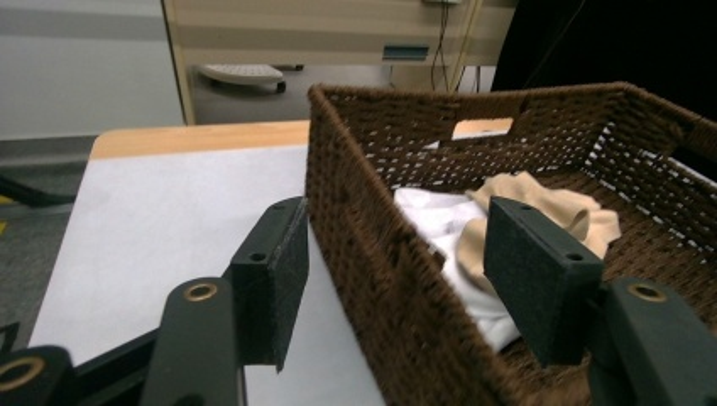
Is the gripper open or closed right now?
It's open.
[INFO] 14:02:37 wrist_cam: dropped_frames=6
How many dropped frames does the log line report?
6 frames
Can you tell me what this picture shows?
A robot gripper's dark fingers reach over the side of a brown woven basket holding white and beige cloths, on a table with a white surface and a light wood edge.
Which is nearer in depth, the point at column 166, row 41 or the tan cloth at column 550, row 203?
The tan cloth at column 550, row 203 is closer.
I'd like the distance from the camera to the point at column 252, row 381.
I'd say 9.1 inches.
